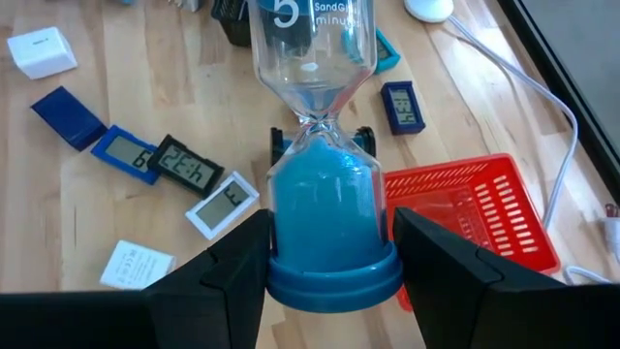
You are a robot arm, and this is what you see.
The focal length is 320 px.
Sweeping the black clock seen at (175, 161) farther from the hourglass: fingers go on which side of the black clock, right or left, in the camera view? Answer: right
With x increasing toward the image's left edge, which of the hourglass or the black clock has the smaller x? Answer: the hourglass
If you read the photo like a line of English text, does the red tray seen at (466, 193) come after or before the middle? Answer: after
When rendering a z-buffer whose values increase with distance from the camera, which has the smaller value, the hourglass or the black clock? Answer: the hourglass
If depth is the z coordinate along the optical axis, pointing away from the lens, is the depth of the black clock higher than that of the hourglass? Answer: yes
